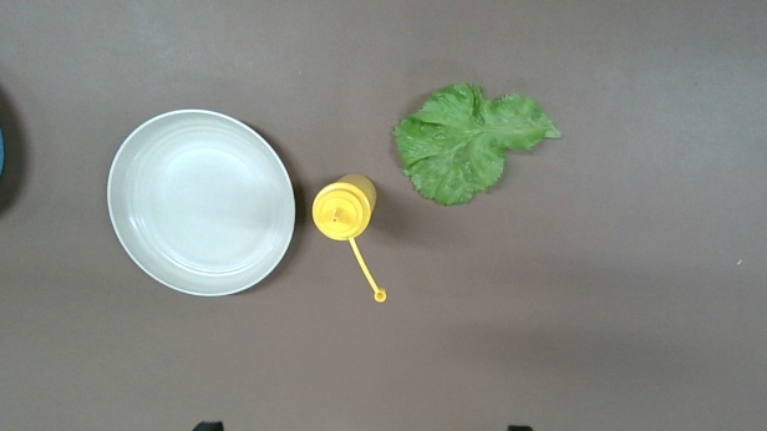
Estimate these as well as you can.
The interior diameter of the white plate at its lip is 0.185 metres.
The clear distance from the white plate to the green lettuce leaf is 0.117 metres.
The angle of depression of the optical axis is 81 degrees.
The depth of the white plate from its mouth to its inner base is 0.019 metres.
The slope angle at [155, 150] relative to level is 23 degrees.
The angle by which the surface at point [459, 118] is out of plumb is 71 degrees.
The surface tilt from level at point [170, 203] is 2 degrees.
